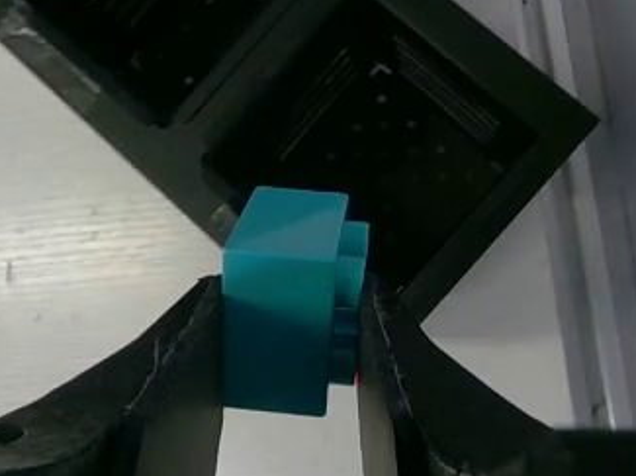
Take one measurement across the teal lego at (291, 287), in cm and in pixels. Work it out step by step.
Actual size ≈ 4.2 cm
Endpoints: (281, 411), (300, 191)
Size in pixels = √((300 - 281)² + (411 - 191)²) = 221 px
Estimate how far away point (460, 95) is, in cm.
26.4
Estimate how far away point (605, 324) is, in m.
0.36
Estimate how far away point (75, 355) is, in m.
0.38
